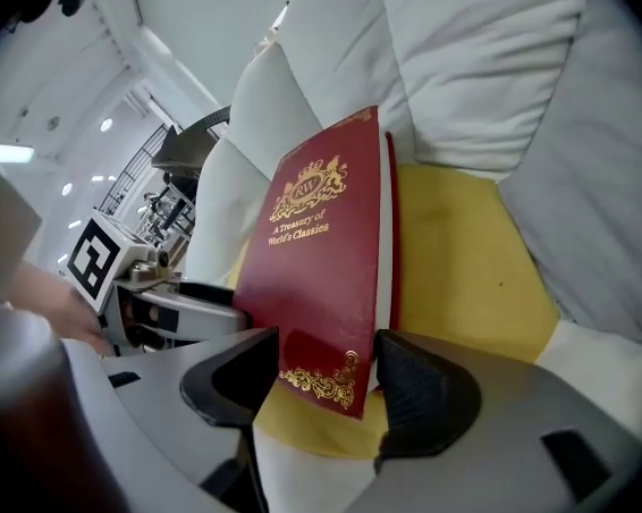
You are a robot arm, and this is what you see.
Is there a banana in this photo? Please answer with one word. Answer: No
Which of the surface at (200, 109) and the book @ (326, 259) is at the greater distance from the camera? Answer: The surface at (200, 109)
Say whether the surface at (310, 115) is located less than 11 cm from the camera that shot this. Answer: No
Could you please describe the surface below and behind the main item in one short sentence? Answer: It is a soft, padded surface in white and grey with a yellow patch.
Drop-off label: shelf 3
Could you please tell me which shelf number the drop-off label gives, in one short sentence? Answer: The drop-off label gives shelf 3.
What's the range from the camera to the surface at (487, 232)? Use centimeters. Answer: 10.0 cm
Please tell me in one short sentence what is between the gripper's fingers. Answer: A dark red book with gold decoration is between the gripper's fingers.
